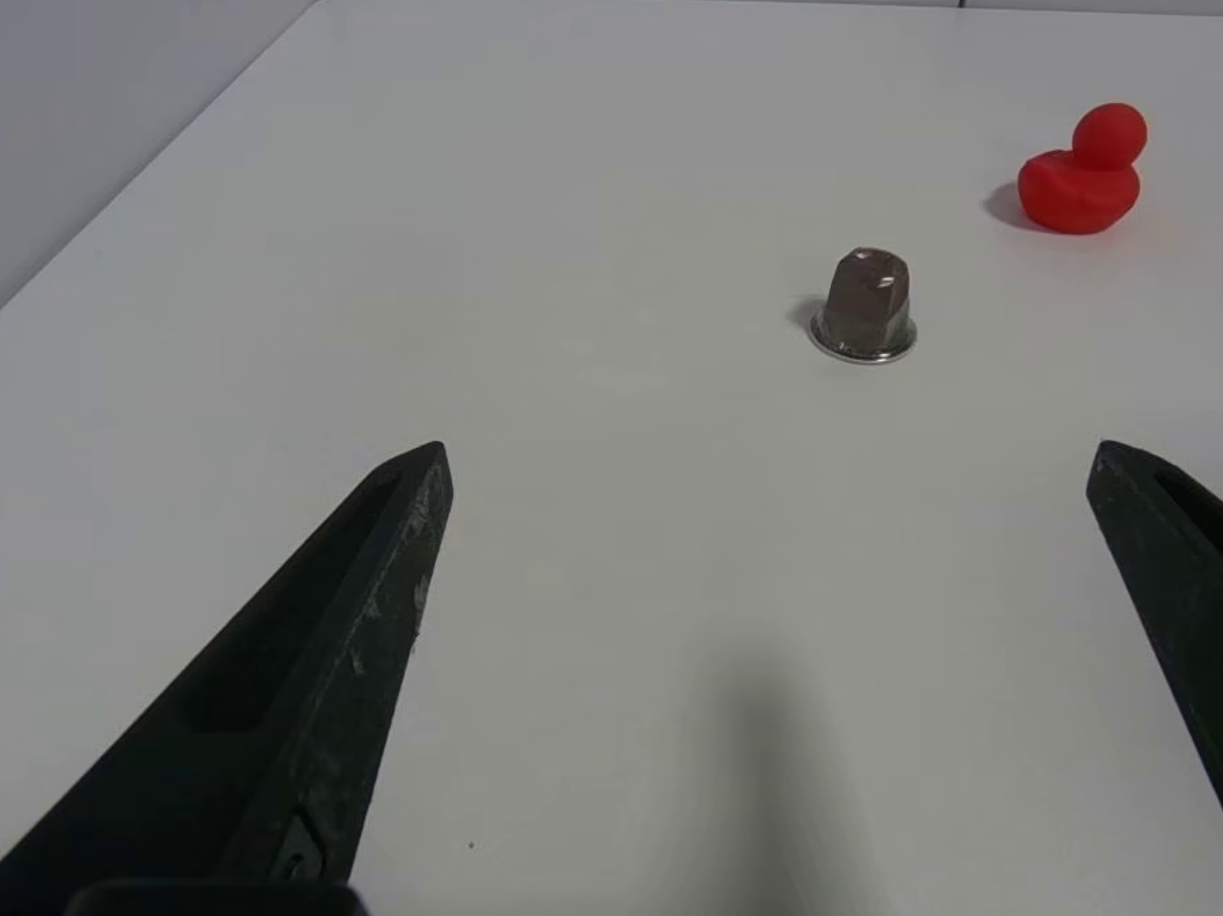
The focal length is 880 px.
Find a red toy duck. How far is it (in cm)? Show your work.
Pixel: (1083, 174)
Opposite edges: (1070, 148), (1124, 215)
Size in pixels = sqrt((1124 - 1070)^2 + (215 - 148)^2) = 86 px
Physical size: about 3.8 cm
Depth = focal length * physical size / size in pixels = 880 * 3.8 / 86 = 38.9 cm
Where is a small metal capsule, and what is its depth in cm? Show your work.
Pixel: (865, 306)
Opposite edges: (847, 360), (898, 257)
Size in pixels = sqrt((898 - 847)^2 + (360 - 257)^2) = 115 px
Physical size: about 4.3 cm
Depth = focal length * physical size / size in pixels = 880 * 4.3 / 115 = 32.9 cm
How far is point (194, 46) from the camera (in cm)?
49.4
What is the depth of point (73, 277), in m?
0.378
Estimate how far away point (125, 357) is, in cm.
34.0
